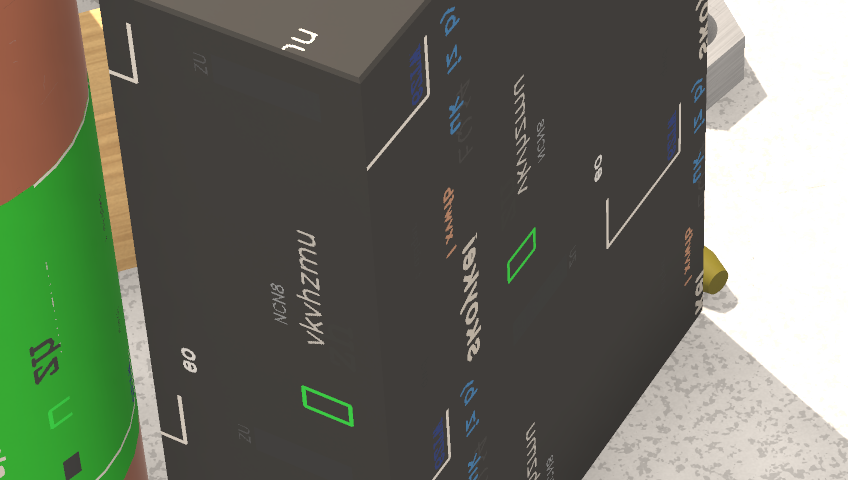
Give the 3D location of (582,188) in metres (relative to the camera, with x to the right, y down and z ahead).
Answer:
(0.038, -0.012, 0.861)

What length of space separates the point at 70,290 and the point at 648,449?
184 mm

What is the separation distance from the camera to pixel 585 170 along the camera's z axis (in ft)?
2.81

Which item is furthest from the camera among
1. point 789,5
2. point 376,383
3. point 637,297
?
point 789,5

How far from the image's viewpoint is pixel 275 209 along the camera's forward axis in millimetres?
771

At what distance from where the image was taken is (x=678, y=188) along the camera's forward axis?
92.2 centimetres

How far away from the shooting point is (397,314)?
2.580ft

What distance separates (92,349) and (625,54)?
0.14m

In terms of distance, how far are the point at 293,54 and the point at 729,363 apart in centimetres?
26.0

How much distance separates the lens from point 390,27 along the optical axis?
73.9cm

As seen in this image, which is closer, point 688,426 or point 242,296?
point 242,296

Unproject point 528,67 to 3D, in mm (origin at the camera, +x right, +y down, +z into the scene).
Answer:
(23, -39, 805)

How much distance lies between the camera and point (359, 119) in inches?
28.98

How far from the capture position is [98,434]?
0.87 metres

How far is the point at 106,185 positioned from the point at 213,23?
0.23 m

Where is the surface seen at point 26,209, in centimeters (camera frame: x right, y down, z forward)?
(-8.8, -0.7, 79.9)

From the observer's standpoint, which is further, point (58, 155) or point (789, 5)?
point (789, 5)

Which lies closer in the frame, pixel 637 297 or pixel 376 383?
pixel 376 383

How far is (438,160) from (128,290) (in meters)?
0.23

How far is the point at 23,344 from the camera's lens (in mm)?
824

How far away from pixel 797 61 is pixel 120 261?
0.21 m

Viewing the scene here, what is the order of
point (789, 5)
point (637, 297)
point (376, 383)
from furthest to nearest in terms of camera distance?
point (789, 5) > point (637, 297) > point (376, 383)

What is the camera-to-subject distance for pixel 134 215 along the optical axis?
800mm
